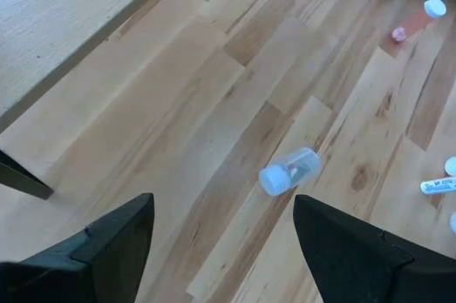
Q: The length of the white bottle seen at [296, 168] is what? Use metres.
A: I'd put the white bottle seen at [296, 168] at 0.069 m.
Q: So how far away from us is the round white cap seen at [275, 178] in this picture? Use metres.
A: 0.296 m, roughly.
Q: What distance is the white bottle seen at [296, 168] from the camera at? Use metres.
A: About 0.302 m.
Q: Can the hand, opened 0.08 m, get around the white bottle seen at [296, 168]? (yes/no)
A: Yes
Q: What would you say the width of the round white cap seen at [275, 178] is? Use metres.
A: 0.031 m or so.
